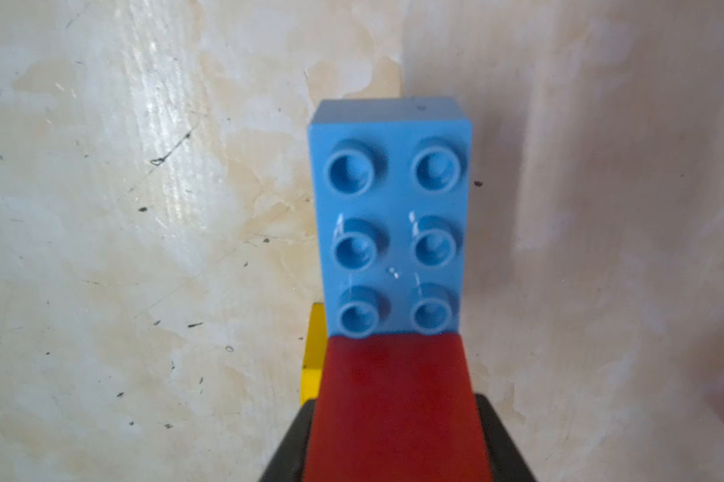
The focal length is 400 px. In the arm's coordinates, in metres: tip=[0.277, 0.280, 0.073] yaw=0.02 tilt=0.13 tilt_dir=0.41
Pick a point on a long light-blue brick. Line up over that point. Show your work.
Long light-blue brick: at (392, 215)
Where the gripper would land: (379, 259)
Gap right in the image ≈ -0.001 m
Gap up in the image ≈ 0.048 m
Image right, in the arm's axes = (cos(yaw), sin(yaw)) = (cos(0.02), sin(0.02)) = (1.000, 0.020)
Image up, in the arm's axes = (-sin(yaw), cos(yaw)) = (-0.020, 1.000)
Move = gap right · image right + gap up · image up = -0.001 · (1.000, 0.020) + 0.048 · (-0.020, 1.000) = (-0.002, 0.048) m
Goal = tip + move = (0.277, 0.280) + (-0.002, 0.048) = (0.275, 0.328) m
Length of the move = √((-0.002)² + 0.048²) = 0.048 m
Lined up already (within 0.02 m)? 0.048 ≥ 0.02, so no
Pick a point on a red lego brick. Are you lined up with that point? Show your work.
Red lego brick: at (395, 444)
Where the gripper would land: (379, 259)
Gap right in the image ≈ -0.004 m
Gap up in the image ≈ 0.018 m (measured in the arm's xy plane; from this camera angle, the point appears below the landing spot)
Image right, in the arm's axes = (cos(yaw), sin(yaw)) = (cos(0.02), sin(0.02)) = (1.000, 0.020)
Image up, in the arm's axes = (-sin(yaw), cos(yaw)) = (-0.020, 1.000)
Move = gap right · image right + gap up · image up = -0.004 · (1.000, 0.020) + 0.018 · (-0.020, 1.000) = (-0.004, 0.018) m
Goal = tip + move = (0.277, 0.280) + (-0.004, 0.018) = (0.273, 0.298) m
Length of the move = √((-0.004)² + 0.018²) = 0.018 m
Lined up (within 0.02 m)? 0.018 < 0.02, so yes
